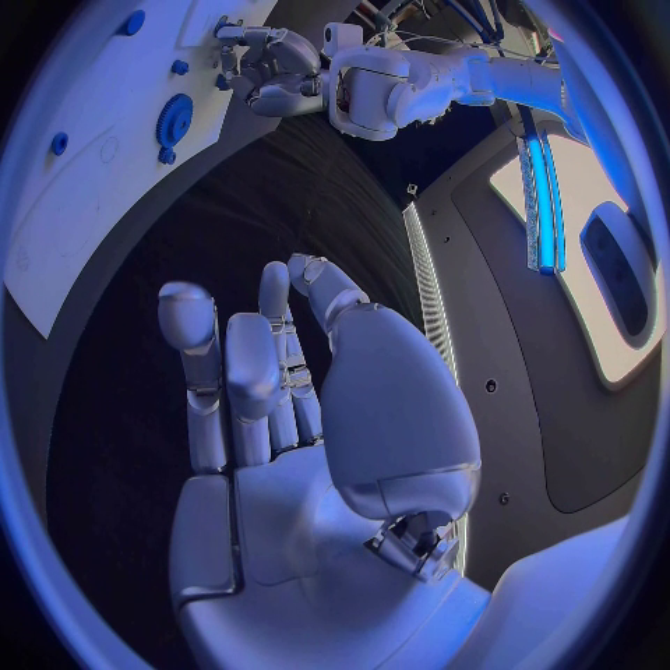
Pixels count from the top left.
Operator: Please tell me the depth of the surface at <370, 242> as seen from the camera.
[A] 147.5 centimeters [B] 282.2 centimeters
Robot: A
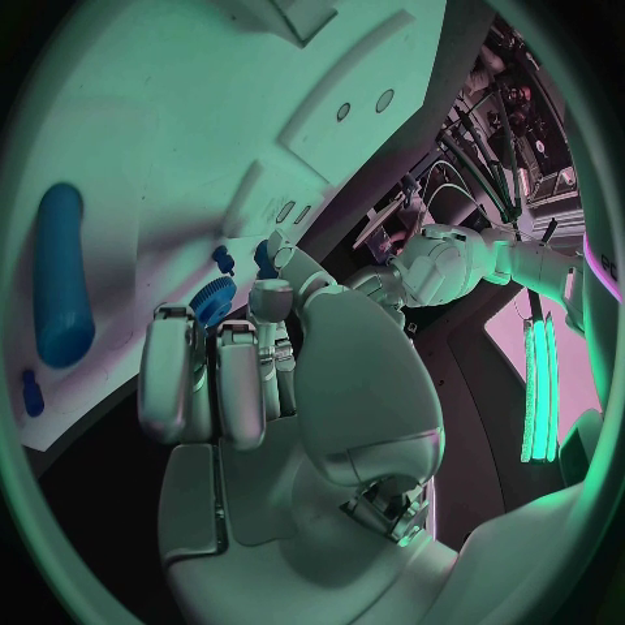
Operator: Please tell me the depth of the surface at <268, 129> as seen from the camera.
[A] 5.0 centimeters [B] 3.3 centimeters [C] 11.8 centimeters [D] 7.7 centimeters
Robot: D
